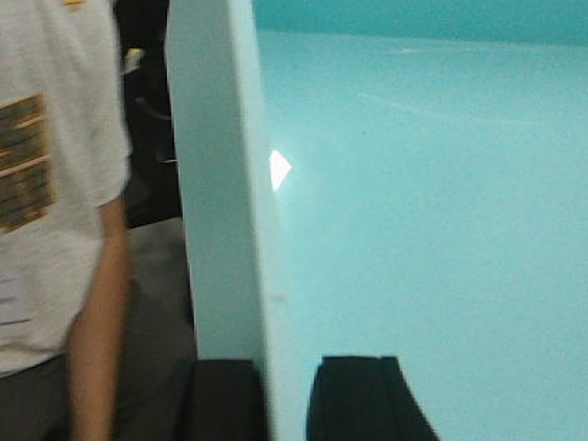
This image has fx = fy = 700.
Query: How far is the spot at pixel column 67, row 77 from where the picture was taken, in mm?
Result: 764
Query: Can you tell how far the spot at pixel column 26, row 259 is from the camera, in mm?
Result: 827
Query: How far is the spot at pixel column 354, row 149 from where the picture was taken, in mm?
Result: 237
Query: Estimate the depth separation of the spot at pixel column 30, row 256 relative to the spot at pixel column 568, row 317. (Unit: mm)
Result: 594
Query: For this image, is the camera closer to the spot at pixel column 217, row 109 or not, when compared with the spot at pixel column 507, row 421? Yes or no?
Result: Yes
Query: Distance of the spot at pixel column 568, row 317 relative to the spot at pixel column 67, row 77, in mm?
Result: 654
